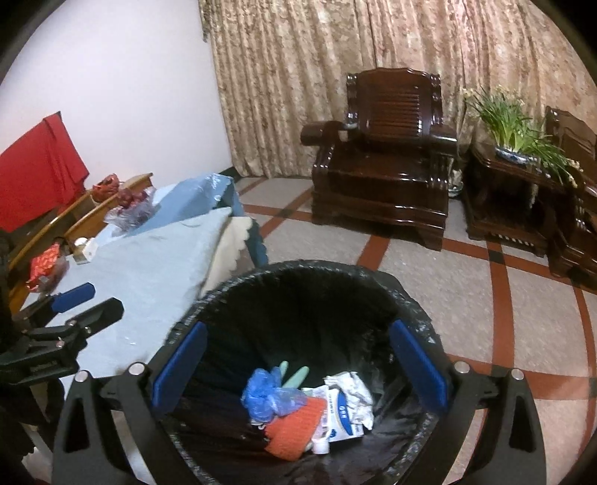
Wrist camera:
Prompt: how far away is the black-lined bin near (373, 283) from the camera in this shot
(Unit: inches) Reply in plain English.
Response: I'd say 11 in.

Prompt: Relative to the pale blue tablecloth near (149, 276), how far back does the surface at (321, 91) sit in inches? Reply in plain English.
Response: 47 in farther.

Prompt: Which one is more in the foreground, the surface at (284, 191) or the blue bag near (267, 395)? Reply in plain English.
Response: The nearer one is the blue bag near (267, 395).

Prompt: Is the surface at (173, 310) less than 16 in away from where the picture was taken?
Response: yes

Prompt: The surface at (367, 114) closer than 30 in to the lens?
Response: no

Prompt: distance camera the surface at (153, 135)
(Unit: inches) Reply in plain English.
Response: About 63 in from the camera.

